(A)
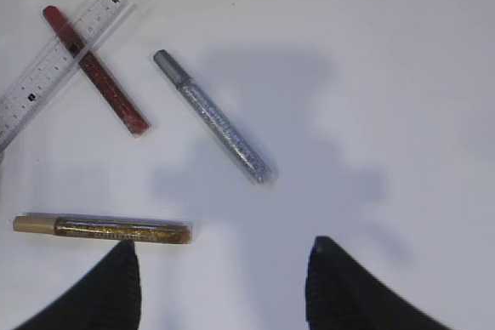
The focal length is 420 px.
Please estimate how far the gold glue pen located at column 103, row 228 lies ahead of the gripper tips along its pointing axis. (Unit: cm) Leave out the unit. 15.6
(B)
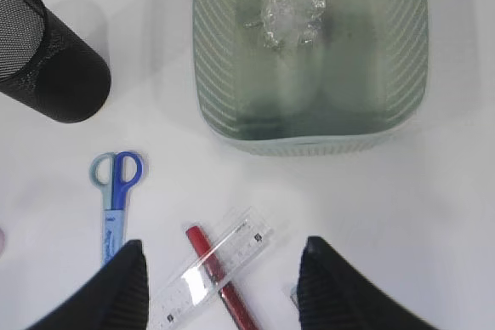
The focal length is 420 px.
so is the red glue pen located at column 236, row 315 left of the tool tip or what no
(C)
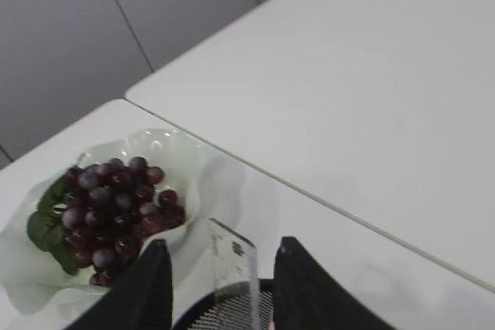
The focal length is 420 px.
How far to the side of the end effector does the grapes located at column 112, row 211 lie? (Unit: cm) left 9.2
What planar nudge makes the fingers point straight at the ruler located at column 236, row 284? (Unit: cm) right 0.7, then down 4.0
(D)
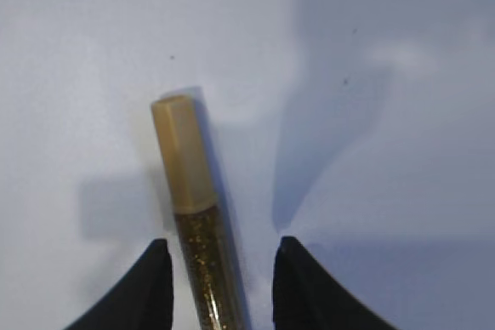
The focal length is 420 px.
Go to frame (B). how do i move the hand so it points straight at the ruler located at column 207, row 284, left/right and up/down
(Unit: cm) left 0.9, then down 15.7
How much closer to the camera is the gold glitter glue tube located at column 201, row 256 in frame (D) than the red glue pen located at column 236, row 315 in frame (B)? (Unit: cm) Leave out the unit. 20.4
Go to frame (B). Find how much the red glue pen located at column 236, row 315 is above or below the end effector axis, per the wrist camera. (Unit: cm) down 17.1
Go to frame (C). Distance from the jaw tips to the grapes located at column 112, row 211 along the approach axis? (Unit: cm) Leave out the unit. 22.3
